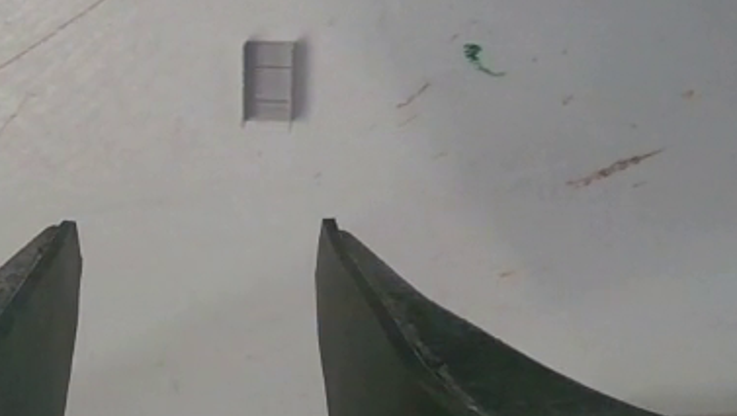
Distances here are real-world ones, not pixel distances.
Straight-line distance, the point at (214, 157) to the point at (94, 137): 3.4 cm.
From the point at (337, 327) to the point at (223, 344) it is 13.7 cm.
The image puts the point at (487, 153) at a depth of 23.1 cm.
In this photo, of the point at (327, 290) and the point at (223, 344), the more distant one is the point at (223, 344).
